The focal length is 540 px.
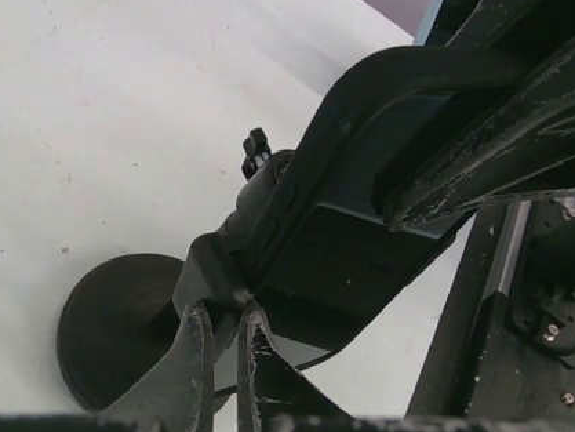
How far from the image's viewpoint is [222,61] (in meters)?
0.51

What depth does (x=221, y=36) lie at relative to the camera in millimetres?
530

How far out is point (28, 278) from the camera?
312mm

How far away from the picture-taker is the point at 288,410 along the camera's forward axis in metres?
0.08

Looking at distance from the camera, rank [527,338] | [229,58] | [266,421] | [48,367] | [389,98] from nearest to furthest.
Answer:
[266,421]
[389,98]
[48,367]
[527,338]
[229,58]

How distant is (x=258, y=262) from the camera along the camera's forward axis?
150 millimetres

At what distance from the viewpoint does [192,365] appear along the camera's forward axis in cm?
9.7

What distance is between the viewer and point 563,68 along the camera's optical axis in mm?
118

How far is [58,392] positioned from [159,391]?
0.776 feet

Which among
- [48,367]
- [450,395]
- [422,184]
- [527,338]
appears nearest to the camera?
[422,184]

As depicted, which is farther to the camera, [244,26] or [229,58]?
[244,26]

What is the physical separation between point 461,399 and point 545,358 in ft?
0.34

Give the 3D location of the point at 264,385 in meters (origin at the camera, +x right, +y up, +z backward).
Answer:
(-0.004, -0.028, -0.087)

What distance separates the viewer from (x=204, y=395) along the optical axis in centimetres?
8.4

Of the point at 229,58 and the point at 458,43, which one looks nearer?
the point at 458,43

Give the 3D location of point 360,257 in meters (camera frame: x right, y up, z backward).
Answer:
(0.022, -0.013, -0.166)

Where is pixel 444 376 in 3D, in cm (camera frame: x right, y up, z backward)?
(11.8, -12.1, -41.5)

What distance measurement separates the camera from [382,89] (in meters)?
0.11

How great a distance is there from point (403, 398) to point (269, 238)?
11.25 inches

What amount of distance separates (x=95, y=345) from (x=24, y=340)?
4.1 centimetres

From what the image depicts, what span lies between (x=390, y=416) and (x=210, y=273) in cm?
27.3
